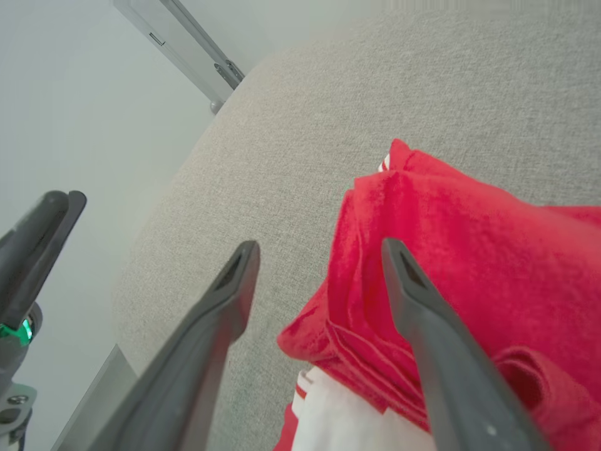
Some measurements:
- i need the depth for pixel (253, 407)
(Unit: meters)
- about 0.194 m
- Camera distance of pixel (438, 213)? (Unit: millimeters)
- about 121 mm
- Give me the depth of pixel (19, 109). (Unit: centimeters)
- about 58.4 cm
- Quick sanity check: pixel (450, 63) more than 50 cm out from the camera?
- nope
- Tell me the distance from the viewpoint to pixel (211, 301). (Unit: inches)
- about 3.2 in
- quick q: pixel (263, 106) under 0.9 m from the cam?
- yep
